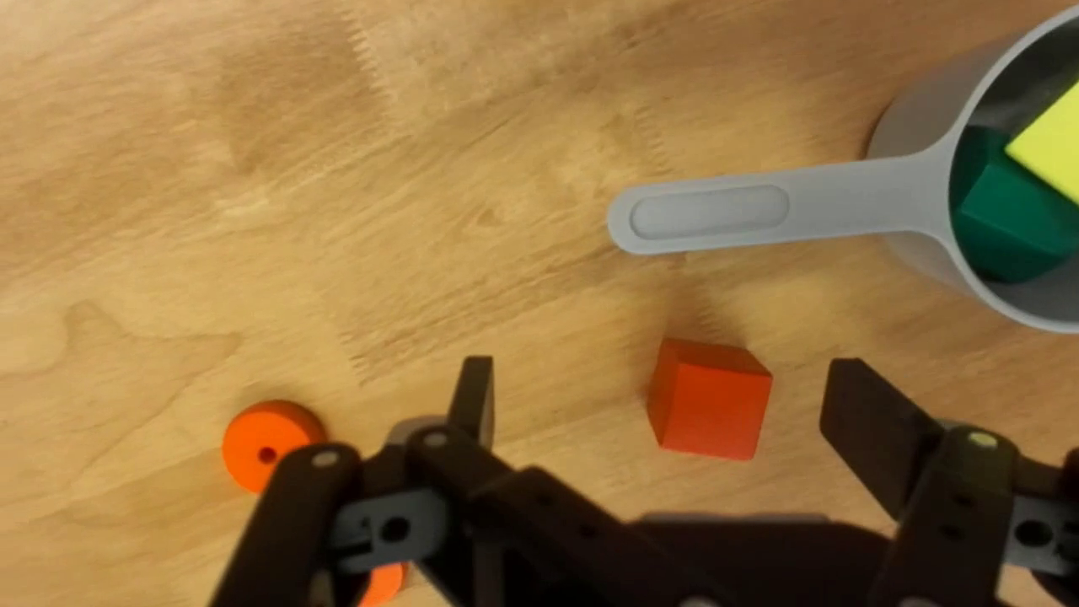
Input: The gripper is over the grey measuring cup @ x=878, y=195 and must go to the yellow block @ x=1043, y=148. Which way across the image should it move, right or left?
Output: right
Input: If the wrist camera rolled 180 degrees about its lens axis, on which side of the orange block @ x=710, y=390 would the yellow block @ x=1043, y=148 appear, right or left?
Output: left
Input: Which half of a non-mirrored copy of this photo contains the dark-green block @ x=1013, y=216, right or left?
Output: right
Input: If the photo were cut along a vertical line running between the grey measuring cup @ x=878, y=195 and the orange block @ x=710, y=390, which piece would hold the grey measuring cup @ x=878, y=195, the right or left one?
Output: right
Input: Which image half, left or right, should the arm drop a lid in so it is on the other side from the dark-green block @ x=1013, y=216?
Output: left
